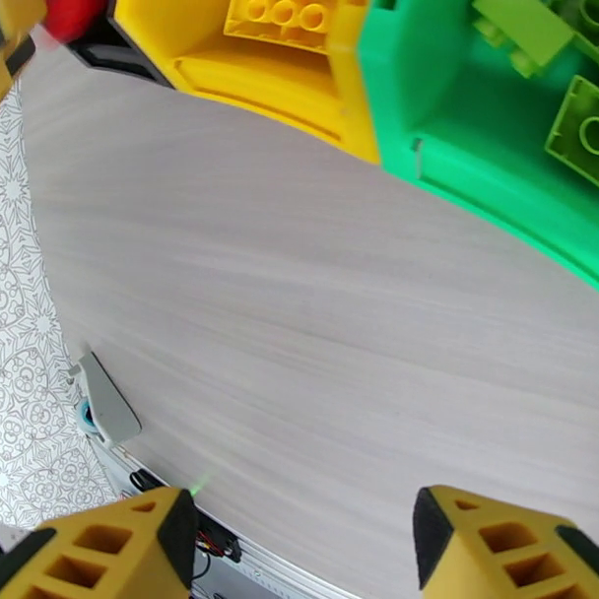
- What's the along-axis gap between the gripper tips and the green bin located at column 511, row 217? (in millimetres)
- 67 millimetres
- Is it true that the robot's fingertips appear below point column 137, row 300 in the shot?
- yes
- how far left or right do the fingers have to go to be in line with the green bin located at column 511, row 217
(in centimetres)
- 7 centimetres right
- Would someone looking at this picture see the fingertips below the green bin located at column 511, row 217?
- yes
